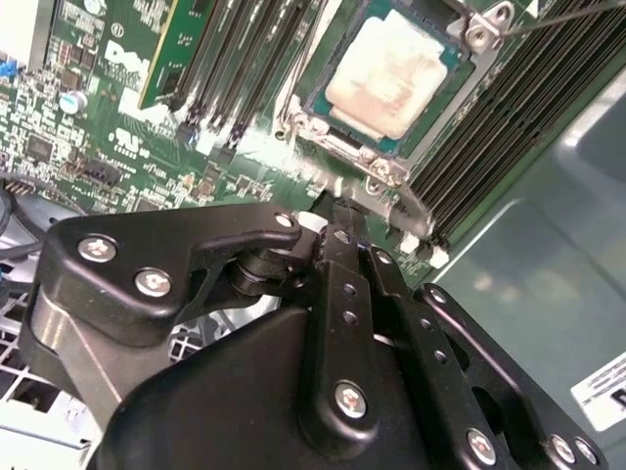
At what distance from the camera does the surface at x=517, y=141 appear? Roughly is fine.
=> Roughly 19 centimeters.
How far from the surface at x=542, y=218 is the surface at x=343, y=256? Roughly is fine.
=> I get 12 centimeters.
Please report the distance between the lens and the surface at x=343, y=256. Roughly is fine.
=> 11 centimeters, roughly.
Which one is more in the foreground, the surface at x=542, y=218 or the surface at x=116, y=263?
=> The surface at x=116, y=263.
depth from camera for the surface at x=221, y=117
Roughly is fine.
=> I'd estimate 18 centimeters.
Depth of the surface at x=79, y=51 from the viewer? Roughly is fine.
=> Depth: 17 centimeters.
